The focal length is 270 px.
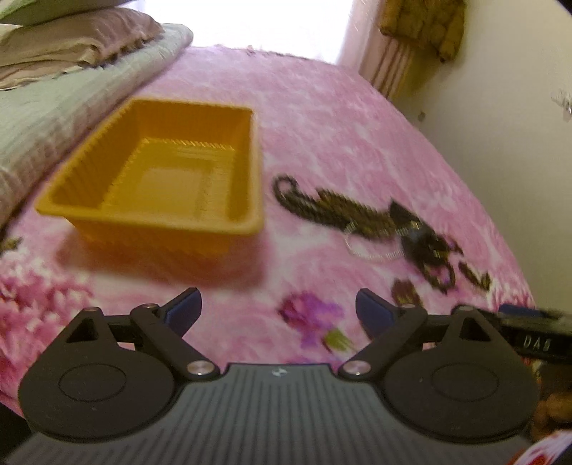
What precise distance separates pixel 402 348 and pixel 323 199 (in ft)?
0.899

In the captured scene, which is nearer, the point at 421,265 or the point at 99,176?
the point at 99,176

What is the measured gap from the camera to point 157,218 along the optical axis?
0.186m

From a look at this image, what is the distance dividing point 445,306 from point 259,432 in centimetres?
29.6

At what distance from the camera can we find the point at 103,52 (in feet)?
1.244

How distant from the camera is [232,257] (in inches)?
9.93

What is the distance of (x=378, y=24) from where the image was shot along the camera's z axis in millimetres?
1351

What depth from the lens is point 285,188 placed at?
13.62 inches

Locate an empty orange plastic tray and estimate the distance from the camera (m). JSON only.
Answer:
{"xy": [167, 193], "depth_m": 0.295}

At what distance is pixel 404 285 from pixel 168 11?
80.21 inches

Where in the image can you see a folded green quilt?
[53, 107]

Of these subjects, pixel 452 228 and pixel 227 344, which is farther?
pixel 452 228

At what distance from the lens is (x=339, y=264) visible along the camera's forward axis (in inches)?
10.78

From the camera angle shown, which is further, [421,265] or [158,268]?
[421,265]

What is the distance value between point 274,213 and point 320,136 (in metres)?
0.265

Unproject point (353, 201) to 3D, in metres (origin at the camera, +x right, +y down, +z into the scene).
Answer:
(0.097, -0.035, 0.344)

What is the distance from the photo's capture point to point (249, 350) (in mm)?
190

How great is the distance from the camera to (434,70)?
153.7 cm

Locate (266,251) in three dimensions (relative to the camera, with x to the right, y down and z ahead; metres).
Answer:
(-0.014, 0.024, 0.266)
